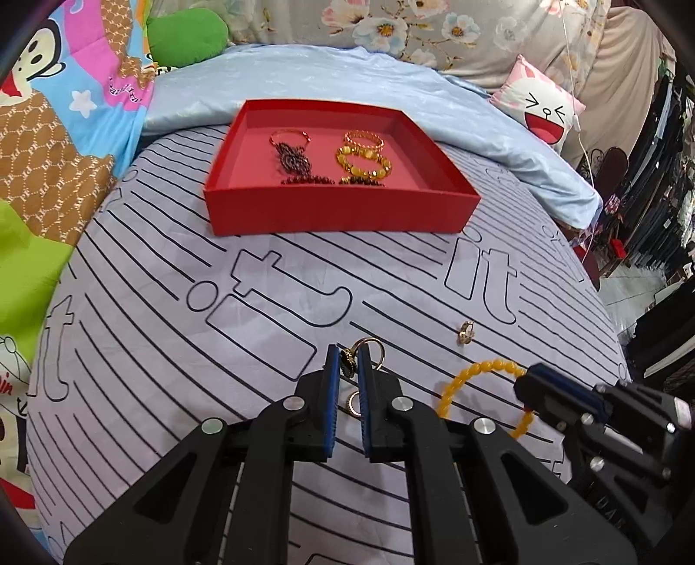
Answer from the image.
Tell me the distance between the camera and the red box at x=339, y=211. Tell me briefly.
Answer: 20.7 cm.
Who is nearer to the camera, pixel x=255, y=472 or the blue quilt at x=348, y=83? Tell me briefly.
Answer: The nearer one is pixel x=255, y=472.
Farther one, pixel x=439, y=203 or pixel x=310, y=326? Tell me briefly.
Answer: pixel x=439, y=203
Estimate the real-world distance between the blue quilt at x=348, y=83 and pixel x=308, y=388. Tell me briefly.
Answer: It's about 58.9 cm.
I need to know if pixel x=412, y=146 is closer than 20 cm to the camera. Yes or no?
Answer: no
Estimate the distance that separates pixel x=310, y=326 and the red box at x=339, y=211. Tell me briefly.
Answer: I get 9.3 cm.
